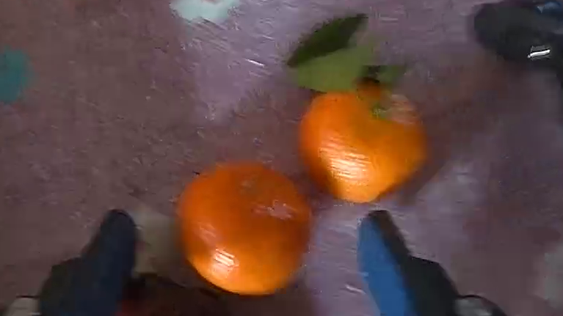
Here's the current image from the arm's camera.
the tangerine located at (244, 218) grip opening - 32 millimetres
